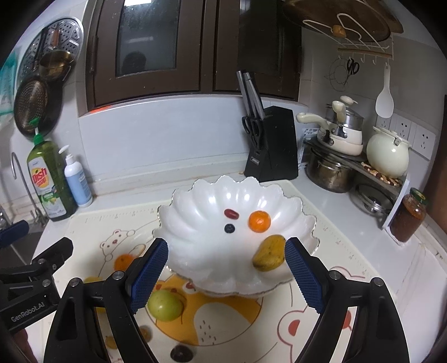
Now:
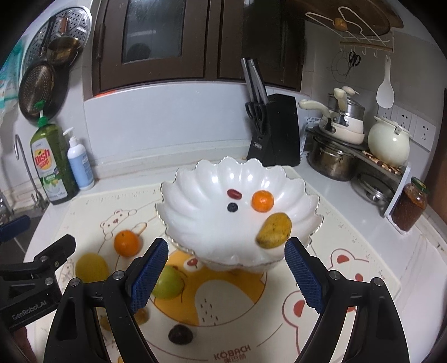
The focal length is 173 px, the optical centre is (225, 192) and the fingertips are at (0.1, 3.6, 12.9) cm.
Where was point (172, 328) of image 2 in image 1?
[174, 348]
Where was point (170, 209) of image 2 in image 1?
[167, 233]
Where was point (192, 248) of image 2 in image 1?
[190, 274]
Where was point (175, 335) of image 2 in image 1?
[177, 354]
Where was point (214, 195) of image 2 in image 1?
[211, 215]
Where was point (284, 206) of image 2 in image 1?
[281, 226]
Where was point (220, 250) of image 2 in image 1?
[217, 274]
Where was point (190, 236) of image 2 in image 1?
[188, 260]
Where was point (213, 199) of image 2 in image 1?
[210, 220]
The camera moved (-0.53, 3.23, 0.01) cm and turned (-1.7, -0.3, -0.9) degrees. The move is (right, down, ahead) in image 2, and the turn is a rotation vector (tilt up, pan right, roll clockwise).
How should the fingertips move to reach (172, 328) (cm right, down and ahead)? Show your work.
Match in image 1: (174, 348)
Lens distortion: too large to triangulate
Depth ≈ 15.0 cm
Right of the camera ≈ -6.3 cm
Down from the camera ≈ 16.2 cm
Offset = (right, down, depth) - fingertips = (-6.3, 16.2, 15.0) - (0.1, 3.6, 12.9) = (-6.4, 12.6, 2.1) cm
Would closing now pinch that exact spot? no
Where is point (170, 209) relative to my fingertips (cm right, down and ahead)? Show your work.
Match in image 1: (167, 233)
Lens distortion: too large to triangulate
Depth ≈ 28.4 cm
Right of the camera ≈ -9.5 cm
Down from the camera ≈ 3.0 cm
Offset = (right, down, depth) - fingertips = (-9.5, 3.0, 28.4) - (0.1, 3.6, 12.9) = (-9.6, -0.6, 15.5) cm
Would closing now pinch that exact spot? no
